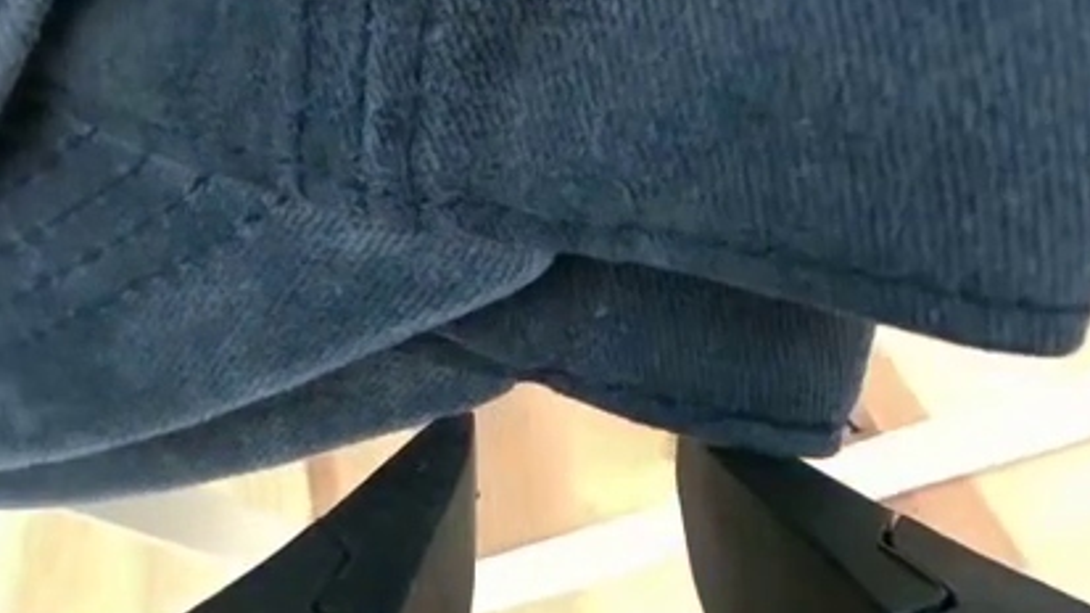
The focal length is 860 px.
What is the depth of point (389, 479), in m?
0.084
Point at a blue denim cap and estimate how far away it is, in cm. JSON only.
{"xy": [180, 120], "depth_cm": 8.4}
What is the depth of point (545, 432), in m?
0.274
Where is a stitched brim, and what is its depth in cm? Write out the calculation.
Pixel: (122, 291)
Edge pixels: (39, 111), (159, 435)
Size in the image = √((159 - 39)² + (435 - 111)²) = 346 px
Physical size ≈ 3.8 cm
Distance from the camera = focal length × physical size / size in the image = 860 × 3.8 / 346 = 9.4 cm
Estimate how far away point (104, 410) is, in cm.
10.2
